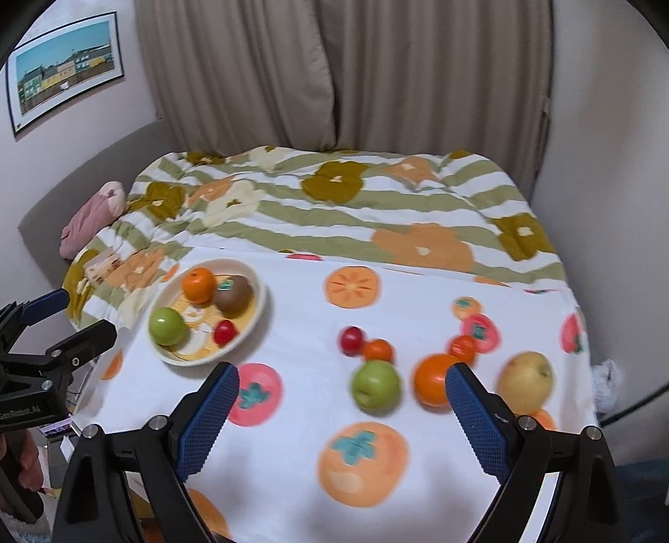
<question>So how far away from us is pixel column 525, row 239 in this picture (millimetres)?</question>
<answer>674 mm.</answer>
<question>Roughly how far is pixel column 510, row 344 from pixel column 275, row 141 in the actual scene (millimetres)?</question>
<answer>approx 1370 mm</answer>
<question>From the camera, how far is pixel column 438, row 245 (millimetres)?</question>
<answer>702 mm, roughly.</answer>
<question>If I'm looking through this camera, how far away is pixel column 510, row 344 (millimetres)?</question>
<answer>About 297 mm from the camera.</answer>
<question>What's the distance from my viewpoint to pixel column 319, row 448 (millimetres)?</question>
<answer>Depth: 235 mm.</answer>
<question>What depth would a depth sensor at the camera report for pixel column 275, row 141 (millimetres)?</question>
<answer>Around 1284 mm.</answer>
